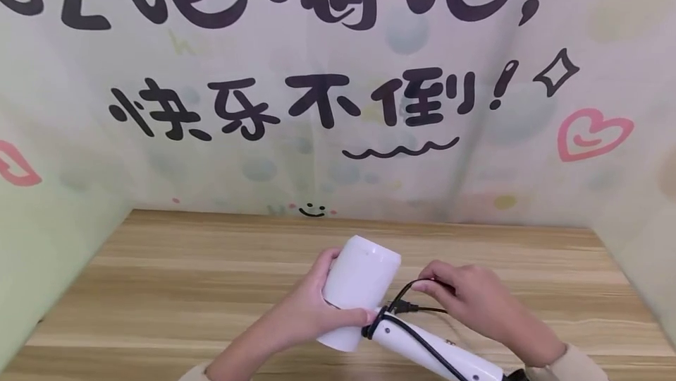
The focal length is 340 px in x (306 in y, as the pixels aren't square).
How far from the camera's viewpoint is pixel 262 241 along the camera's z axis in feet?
2.23

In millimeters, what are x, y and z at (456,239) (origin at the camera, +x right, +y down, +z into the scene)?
(252, 115, 690)

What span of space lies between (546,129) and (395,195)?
0.30 meters

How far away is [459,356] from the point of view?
0.29 metres

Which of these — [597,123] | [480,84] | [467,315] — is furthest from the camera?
[597,123]

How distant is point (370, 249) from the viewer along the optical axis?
33.7cm

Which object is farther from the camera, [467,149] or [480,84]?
[467,149]

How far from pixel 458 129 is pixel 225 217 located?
505 millimetres

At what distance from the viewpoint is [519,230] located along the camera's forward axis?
2.339 feet

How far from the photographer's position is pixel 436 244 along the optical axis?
671mm

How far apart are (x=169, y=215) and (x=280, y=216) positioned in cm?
22.3

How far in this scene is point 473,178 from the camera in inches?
24.77

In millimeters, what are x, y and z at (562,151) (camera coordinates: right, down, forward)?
(412, -80, 582)

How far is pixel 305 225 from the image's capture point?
0.72m

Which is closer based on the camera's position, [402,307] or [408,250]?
[402,307]

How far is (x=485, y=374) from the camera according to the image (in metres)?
0.28

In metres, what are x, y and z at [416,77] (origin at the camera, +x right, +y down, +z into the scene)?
(0.112, -0.176, 0.474)

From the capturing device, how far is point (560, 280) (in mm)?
598

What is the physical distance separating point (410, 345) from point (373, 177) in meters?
0.37

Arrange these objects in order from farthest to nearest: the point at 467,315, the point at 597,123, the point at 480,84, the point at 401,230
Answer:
1. the point at 401,230
2. the point at 597,123
3. the point at 480,84
4. the point at 467,315

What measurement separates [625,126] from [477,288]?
18.66 inches

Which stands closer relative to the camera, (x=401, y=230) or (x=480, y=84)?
(x=480, y=84)

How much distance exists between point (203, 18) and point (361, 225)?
18.66 inches
